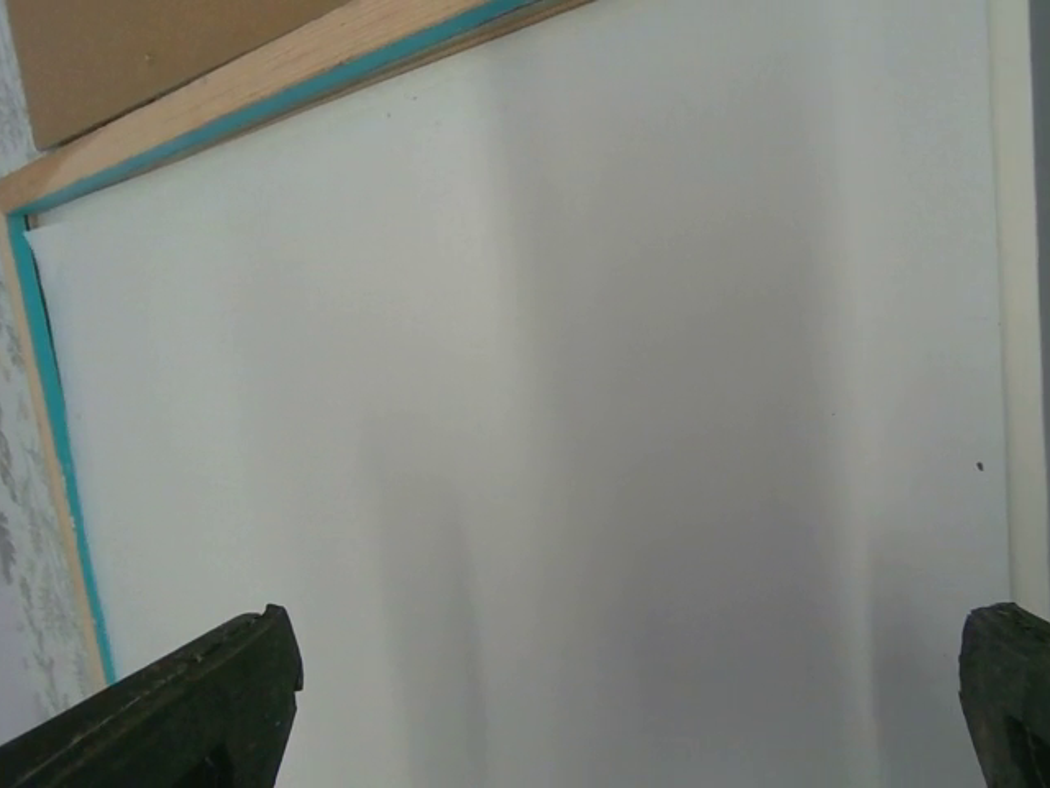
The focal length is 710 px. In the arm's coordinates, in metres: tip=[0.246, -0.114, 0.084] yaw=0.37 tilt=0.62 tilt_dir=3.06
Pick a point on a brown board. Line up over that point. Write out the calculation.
Brown board: pixel (109, 50)
Going straight down, the gripper lands at: (812, 491)
Offset right in the image ≈ -0.281 m
Offset up in the image ≈ 0.137 m
Image right, in the arm's axes = (cos(yaw), sin(yaw)) = (cos(0.37), sin(0.37)) = (0.932, 0.362)
Image up, in the arm's axes = (-sin(yaw), cos(yaw)) = (-0.362, 0.932)
Move = offset right × image right + offset up × image up = -0.281 × (0.932, 0.362) + 0.137 × (-0.362, 0.932) = (-0.311, 0.026) m
New position = tip + move = (0.246, -0.114) + (-0.311, 0.026) = (-0.065, -0.088) m
Length of the move = √((-0.311)² + 0.026²) = 0.312 m
Lined up to begin with (within 0.02 m)? 0.312 ≥ 0.02, so no
